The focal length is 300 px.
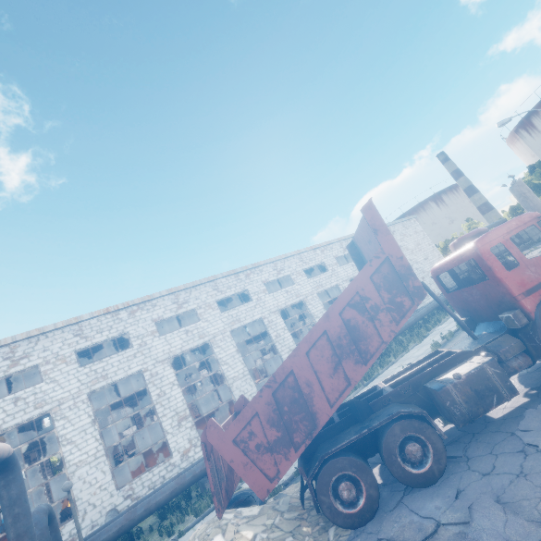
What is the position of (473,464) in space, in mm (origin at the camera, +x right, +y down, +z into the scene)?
(4045, 3870, 5899)

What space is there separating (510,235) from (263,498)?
25.9 feet

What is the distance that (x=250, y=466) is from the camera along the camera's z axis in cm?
624

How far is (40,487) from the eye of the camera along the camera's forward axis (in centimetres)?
2696

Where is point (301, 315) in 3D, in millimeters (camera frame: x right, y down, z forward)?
(4972, 7052, 46121)

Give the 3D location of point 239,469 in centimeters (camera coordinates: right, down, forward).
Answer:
(-63, 410, 626)

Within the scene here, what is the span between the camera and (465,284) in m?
8.97

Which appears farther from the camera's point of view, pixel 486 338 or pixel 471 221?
pixel 471 221

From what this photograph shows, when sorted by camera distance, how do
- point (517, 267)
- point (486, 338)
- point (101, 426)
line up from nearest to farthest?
1. point (517, 267)
2. point (486, 338)
3. point (101, 426)

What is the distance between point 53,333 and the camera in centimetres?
1751

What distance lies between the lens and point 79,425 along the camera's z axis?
16.1 m

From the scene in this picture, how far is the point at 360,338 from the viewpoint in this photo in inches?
258

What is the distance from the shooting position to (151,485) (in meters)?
16.1

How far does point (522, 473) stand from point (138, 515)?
13.3 meters

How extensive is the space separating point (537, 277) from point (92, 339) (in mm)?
20667

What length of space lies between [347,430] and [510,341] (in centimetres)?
425

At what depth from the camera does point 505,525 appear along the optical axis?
425cm

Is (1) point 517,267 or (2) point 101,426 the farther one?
(2) point 101,426

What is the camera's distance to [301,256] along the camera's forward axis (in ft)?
92.3

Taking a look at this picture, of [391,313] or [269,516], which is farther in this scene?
[269,516]

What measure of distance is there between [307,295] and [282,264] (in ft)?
11.6

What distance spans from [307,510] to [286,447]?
2560 mm

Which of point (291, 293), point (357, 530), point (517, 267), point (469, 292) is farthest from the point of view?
point (291, 293)
